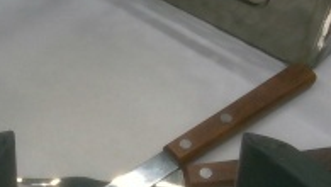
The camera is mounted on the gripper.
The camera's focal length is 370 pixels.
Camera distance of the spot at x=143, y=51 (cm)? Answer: 26.0 cm
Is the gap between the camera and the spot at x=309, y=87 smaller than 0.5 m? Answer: Yes
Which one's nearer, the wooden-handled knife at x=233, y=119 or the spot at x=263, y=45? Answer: The wooden-handled knife at x=233, y=119
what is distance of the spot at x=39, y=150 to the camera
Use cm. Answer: 20.6 cm
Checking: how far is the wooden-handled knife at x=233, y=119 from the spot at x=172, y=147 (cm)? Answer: 3.7 cm
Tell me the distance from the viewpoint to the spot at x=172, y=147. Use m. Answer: 0.193 m
